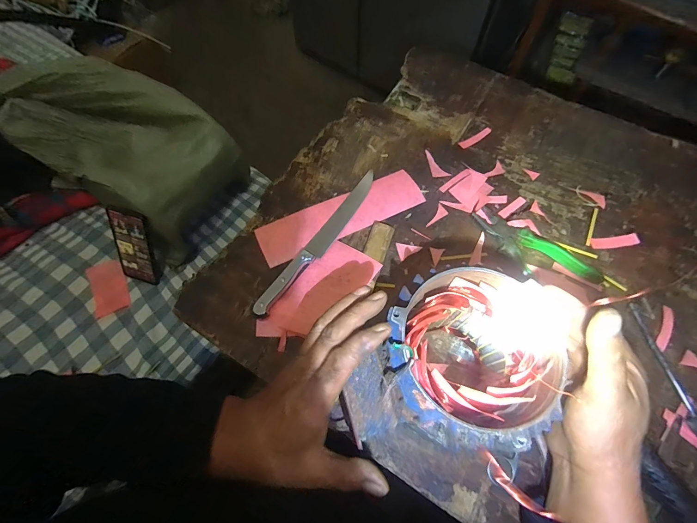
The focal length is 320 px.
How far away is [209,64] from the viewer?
4.748ft

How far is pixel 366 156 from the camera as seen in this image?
0.567m

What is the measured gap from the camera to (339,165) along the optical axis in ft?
1.832

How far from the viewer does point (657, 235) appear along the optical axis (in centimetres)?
50.8

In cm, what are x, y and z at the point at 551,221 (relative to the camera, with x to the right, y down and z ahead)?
(32.6, -6.4, 51.8)

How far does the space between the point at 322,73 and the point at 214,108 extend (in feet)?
1.701

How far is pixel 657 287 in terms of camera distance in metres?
0.468

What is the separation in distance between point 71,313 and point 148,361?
200 mm

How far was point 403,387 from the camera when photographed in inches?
10.59

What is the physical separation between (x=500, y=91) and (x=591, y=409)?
0.605 metres

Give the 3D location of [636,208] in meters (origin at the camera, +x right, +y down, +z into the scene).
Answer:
(0.470, -0.087, 0.527)

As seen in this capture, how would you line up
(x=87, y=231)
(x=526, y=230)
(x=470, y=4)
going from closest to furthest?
(x=526, y=230), (x=87, y=231), (x=470, y=4)

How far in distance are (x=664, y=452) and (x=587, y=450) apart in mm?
233

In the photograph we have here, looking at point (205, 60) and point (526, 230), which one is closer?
point (526, 230)

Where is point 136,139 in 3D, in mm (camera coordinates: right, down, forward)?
(-416, -240, 633)

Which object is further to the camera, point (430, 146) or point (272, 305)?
point (430, 146)

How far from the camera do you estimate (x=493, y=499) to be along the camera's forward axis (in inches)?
14.14

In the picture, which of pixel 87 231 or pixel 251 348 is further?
pixel 87 231

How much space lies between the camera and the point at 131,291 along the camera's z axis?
66.8 centimetres

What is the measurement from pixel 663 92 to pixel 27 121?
1706 mm

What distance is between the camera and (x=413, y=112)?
2.020ft

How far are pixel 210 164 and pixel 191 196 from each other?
0.071m

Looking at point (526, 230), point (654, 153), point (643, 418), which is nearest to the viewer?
point (643, 418)
